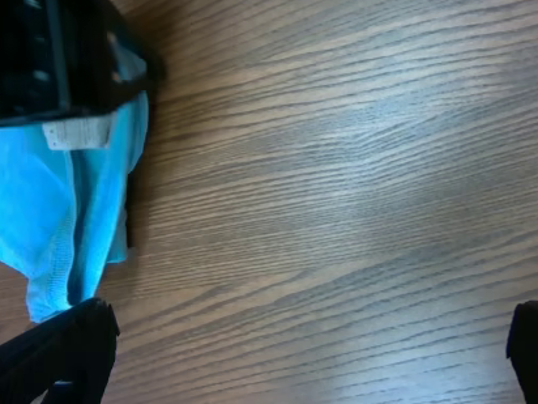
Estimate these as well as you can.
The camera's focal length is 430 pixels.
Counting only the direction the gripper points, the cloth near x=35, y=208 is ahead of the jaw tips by 19.9 cm.
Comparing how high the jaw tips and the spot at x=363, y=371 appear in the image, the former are higher.
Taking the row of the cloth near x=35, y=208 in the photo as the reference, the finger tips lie below it.
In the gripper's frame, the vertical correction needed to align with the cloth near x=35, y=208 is 8.7 cm down.
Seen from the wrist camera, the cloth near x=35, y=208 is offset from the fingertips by 20.8 cm left.
